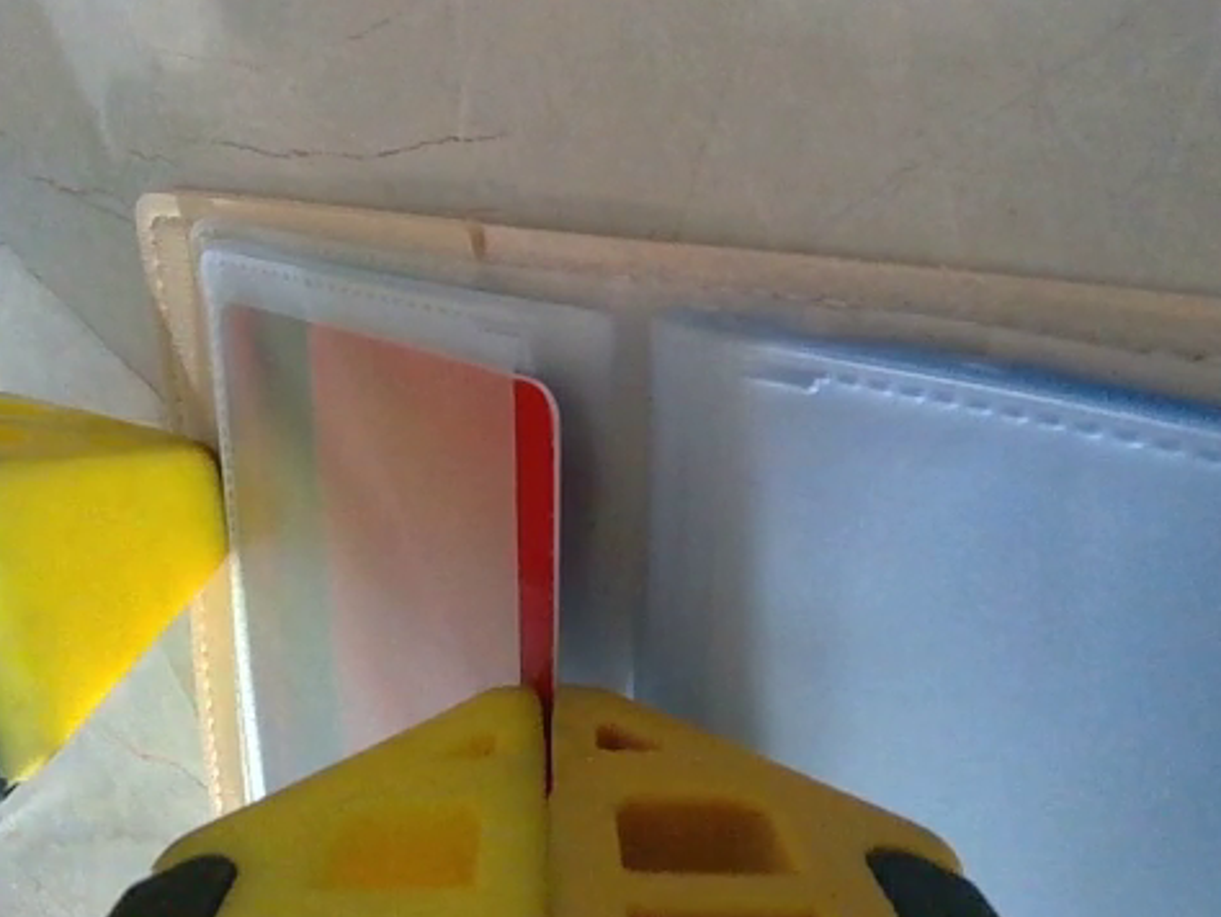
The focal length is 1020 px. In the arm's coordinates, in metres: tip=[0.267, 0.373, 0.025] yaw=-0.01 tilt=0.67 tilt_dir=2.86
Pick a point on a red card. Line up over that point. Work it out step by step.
Red card: pixel (403, 516)
Where the gripper would land: (608, 696)
Error right in the image ≈ -0.026 m
Error up in the image ≈ 0.013 m
Image right, in the arm's axes = (cos(yaw), sin(yaw)) = (cos(-0.01), sin(-0.01)) = (1.000, -0.010)
Image up, in the arm's axes = (-sin(yaw), cos(yaw)) = (0.010, 1.000)
Move = error right · image right + error up · image up = -0.026 · (1.000, -0.010) + 0.013 · (0.010, 1.000) = (-0.026, 0.013) m
Goal = tip + move = (0.267, 0.373) + (-0.026, 0.013) = (0.241, 0.386) m
Length of the move = √((-0.026)² + 0.013²) = 0.029 m
Already lined up (within 0.02 m)? 0.029 ≥ 0.02, so no
